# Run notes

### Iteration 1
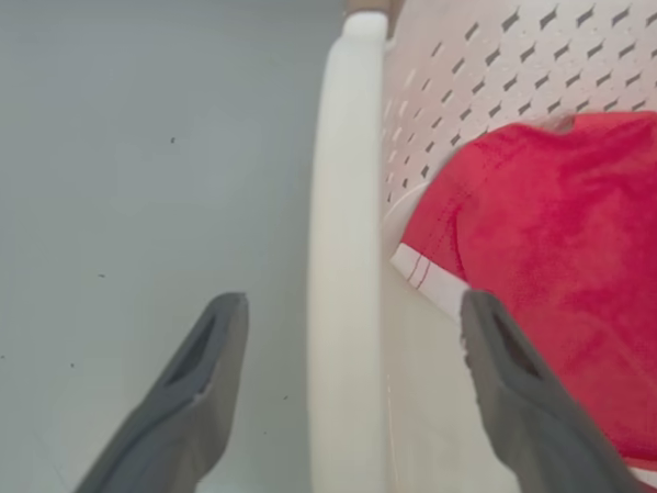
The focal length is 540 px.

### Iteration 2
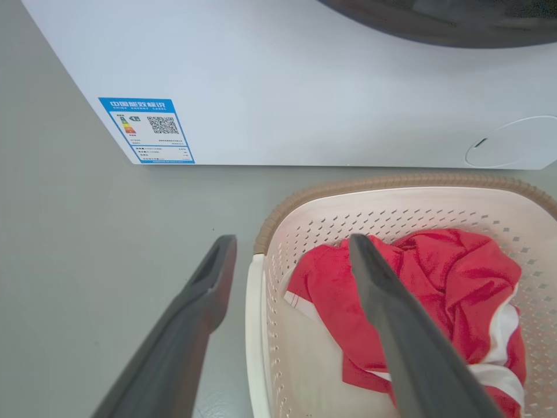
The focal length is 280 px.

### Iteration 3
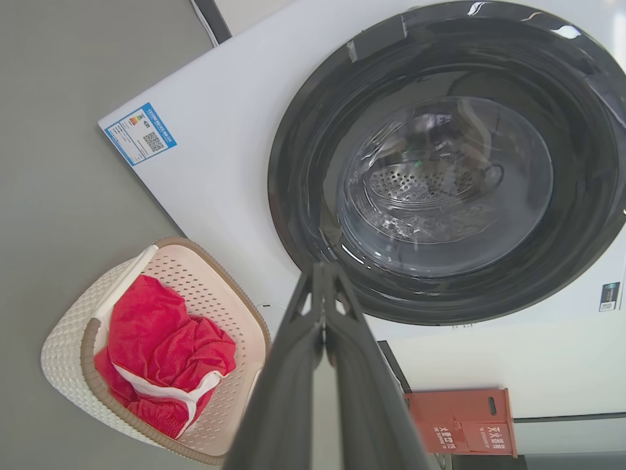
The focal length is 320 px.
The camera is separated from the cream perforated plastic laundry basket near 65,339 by 15 inches.
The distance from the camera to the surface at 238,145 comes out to 20 inches.
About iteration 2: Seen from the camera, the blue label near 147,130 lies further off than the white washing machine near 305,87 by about 3 inches.
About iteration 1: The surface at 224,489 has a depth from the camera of 9 inches.
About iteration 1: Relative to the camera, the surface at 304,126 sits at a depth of 11 inches.
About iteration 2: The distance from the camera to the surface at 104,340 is 13 inches.
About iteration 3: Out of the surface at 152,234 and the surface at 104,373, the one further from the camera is the surface at 152,234.
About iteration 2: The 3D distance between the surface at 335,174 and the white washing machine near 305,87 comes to 7 inches.
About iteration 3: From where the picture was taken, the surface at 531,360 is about 58 inches away.
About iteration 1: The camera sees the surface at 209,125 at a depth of 11 inches.
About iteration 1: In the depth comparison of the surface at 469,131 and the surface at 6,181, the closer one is the surface at 469,131.
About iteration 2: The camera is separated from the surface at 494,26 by 7 inches.
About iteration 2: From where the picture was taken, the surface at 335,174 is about 17 inches away.
